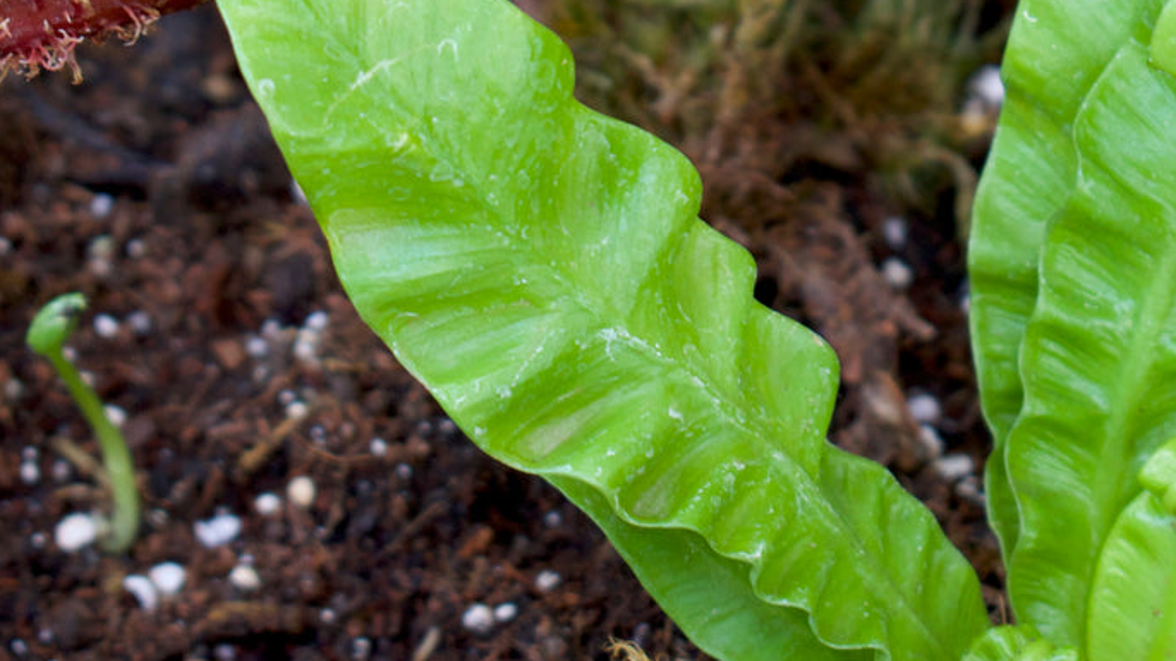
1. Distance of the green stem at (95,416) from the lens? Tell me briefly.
The z-distance from the camera to the green stem at (95,416) is 21.6 cm.
